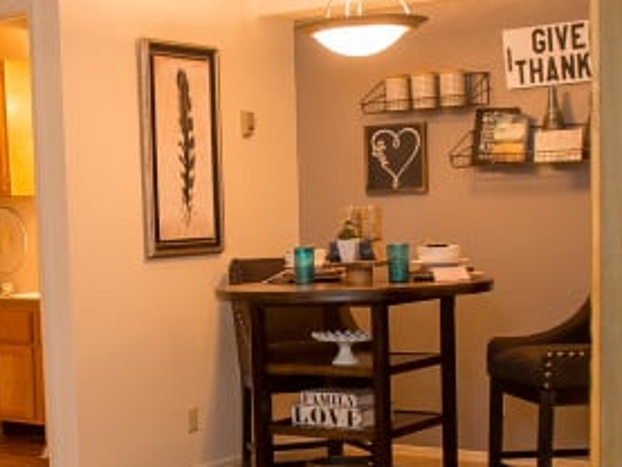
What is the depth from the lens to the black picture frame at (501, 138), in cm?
589.5
